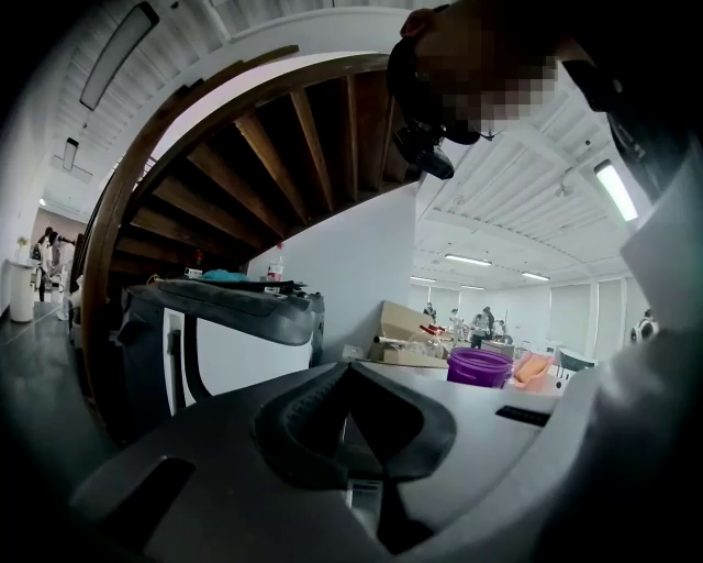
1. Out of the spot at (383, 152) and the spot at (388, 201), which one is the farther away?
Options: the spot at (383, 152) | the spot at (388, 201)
the spot at (388, 201)
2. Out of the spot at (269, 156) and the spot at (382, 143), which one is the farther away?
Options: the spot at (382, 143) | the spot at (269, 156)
the spot at (382, 143)
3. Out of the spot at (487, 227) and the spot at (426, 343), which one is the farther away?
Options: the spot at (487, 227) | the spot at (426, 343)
the spot at (487, 227)
